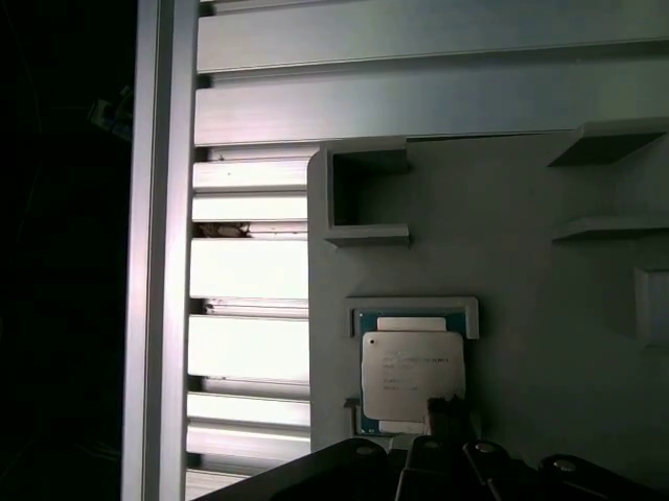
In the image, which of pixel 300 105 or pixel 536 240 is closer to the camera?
pixel 536 240

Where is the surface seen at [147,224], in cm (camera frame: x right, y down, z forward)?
(-9.4, -1.7, 21.0)

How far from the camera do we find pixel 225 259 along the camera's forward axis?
0.686 feet

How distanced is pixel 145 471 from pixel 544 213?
0.735ft

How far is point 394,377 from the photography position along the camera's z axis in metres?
0.169

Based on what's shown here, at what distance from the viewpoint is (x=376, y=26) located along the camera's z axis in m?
0.199

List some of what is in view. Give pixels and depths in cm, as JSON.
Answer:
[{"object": "cpu", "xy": [412, 378], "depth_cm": 16.7}]

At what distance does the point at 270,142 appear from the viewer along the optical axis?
0.680 feet

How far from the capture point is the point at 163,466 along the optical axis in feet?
0.686

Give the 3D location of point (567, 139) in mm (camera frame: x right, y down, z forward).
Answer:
(87, -44, 152)

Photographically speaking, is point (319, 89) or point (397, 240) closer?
point (397, 240)

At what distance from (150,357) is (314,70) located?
0.167 meters

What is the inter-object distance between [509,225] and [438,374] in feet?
0.226

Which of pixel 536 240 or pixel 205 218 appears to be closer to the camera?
pixel 536 240

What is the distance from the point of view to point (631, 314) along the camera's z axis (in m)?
0.163

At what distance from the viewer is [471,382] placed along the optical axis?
174 millimetres

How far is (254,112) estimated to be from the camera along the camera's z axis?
211 millimetres

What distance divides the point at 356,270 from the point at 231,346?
0.244 ft
